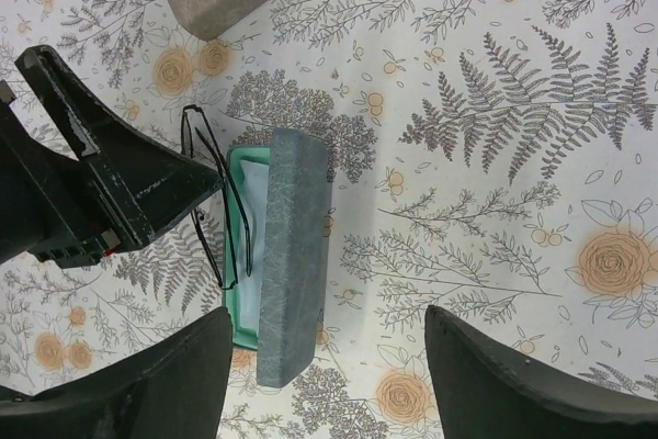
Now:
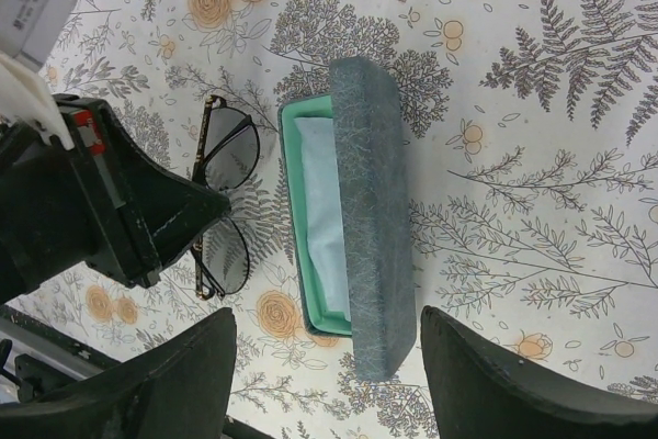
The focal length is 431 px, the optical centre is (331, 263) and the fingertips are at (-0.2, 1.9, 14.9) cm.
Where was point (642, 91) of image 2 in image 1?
[515, 145]
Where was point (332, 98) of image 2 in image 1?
[271, 156]
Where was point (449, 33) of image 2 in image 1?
[372, 102]
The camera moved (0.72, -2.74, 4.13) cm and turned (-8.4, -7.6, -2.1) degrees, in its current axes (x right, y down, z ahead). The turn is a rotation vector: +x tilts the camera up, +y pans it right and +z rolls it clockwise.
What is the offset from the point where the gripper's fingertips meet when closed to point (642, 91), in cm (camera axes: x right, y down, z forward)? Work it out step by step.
Same point in image 1: (515, 145)
Lens distortion: small, but the parallax is too slight for a reliable depth
Estimated depth ≈ 21.4 cm
Right of the camera ≈ 15.7 cm
Down from the camera ≈ -8.7 cm
From the fingertips = (right, down, depth) - fingertips = (15.7, -8.7, 21.4) - (-0.2, 1.9, 14.9) = (15.9, -10.6, 6.5) cm
Between the fingers? no
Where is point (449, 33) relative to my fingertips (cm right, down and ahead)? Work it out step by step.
Same point in image 1: (372, 102)
Lens distortion: small, but the parallax is too slight for a reliable depth
Estimated depth ≈ 24.6 cm
Right of the camera ≈ 6.8 cm
Down from the camera ≈ -13.3 cm
From the fingertips = (right, down, depth) - fingertips = (6.8, -13.3, 24.6) - (-0.2, 1.9, 14.9) = (7.0, -15.2, 9.7) cm
Between the fingers? no
